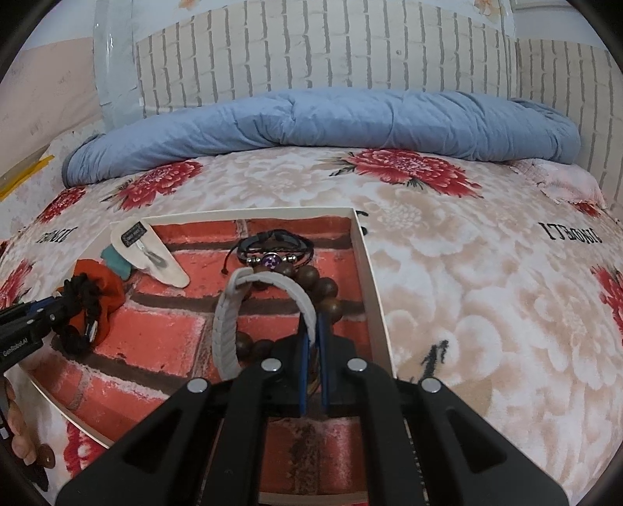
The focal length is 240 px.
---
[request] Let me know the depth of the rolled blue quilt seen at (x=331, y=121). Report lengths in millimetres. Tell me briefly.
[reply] About 508 millimeters from the camera.
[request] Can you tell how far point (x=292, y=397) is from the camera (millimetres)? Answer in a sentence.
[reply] It's roughly 67 millimeters from the lens.
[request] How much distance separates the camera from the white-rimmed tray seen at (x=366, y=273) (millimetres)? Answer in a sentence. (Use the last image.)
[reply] The camera is 180 millimeters from the white-rimmed tray seen at (x=366, y=273).
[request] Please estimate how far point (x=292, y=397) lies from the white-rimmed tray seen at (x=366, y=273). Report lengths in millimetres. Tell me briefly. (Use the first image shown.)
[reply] approx 127 millimeters
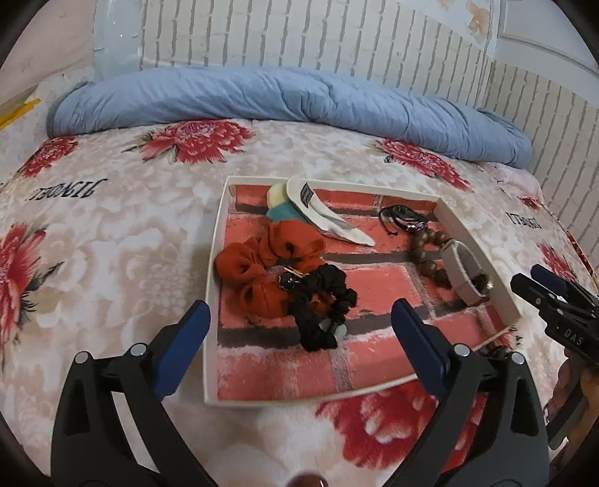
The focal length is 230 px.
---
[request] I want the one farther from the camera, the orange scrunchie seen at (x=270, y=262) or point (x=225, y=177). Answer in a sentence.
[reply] Point (x=225, y=177) is further.
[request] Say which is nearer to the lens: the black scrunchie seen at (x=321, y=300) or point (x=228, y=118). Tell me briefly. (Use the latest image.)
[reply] Looks like the black scrunchie seen at (x=321, y=300).
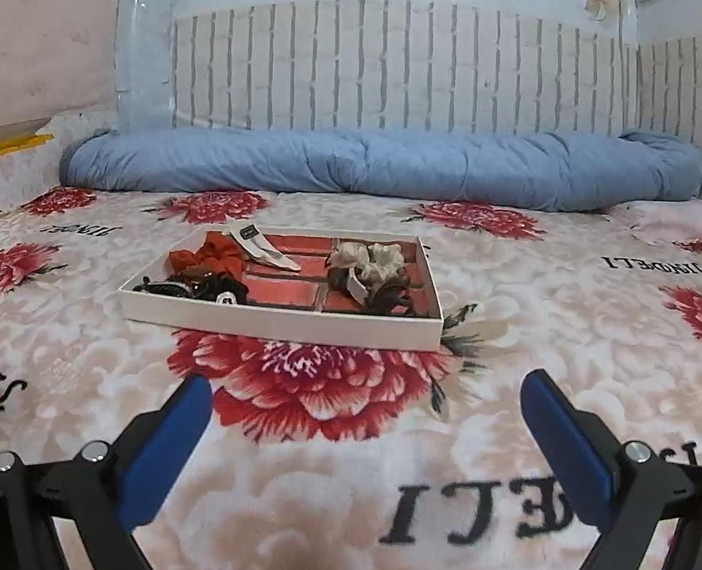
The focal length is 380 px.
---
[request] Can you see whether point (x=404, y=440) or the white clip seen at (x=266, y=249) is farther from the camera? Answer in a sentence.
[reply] The white clip seen at (x=266, y=249) is further away.
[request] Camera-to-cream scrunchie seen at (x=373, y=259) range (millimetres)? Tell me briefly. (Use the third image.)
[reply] Estimated at 407 millimeters.
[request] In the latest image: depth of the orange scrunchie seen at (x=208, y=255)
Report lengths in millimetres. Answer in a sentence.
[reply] It's roughly 453 millimeters from the lens.
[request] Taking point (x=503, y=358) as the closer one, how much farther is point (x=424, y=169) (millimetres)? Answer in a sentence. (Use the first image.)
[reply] Point (x=424, y=169) is farther by 295 millimeters.
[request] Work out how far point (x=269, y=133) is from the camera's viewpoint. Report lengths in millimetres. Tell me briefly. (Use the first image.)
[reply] Approximately 534 millimeters.
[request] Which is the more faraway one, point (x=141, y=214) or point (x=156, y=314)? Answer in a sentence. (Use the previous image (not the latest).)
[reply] It's point (x=141, y=214).
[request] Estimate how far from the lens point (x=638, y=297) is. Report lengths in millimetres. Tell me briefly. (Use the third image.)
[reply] 420 millimeters from the camera.
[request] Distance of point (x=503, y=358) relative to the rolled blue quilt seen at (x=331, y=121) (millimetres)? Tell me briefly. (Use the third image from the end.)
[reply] Looks like 560 millimeters.
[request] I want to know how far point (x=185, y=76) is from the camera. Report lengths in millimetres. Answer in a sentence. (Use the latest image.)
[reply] Point (x=185, y=76) sits about 1203 millimeters away.
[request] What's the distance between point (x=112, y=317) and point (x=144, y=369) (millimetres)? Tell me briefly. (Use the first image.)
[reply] Best guess: 79 millimeters.
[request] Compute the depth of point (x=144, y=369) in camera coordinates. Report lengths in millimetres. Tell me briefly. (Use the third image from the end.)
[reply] 134 millimeters, roughly.
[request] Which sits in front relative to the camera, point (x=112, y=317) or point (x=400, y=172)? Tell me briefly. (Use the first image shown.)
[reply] point (x=112, y=317)
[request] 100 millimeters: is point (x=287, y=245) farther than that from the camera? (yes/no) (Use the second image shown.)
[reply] yes
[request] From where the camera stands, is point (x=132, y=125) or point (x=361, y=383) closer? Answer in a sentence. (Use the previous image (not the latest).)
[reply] It's point (x=361, y=383).
